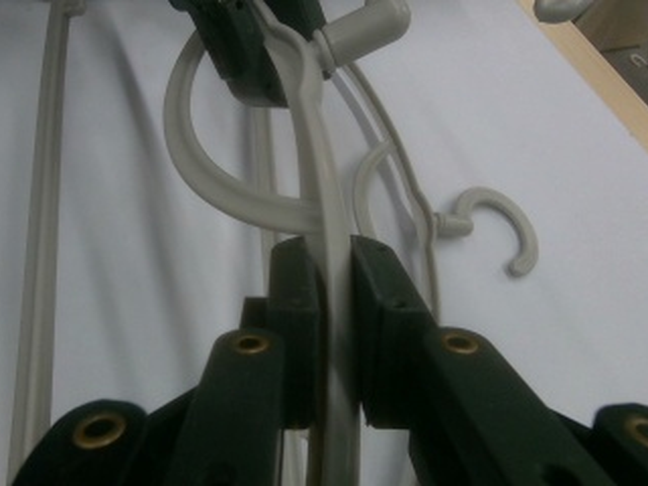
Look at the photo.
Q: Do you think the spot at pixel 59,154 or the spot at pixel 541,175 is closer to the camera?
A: The spot at pixel 59,154.
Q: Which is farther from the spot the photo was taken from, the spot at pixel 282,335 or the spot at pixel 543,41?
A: The spot at pixel 543,41.
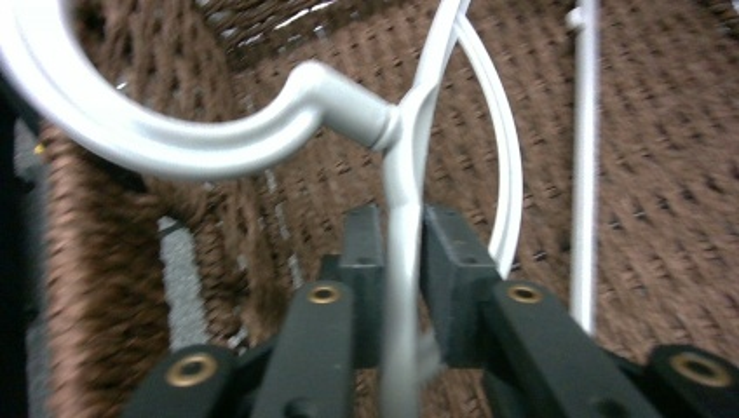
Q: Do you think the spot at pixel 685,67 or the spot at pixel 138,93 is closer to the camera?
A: The spot at pixel 138,93.
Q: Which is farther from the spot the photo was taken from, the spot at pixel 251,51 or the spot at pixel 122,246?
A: The spot at pixel 251,51.
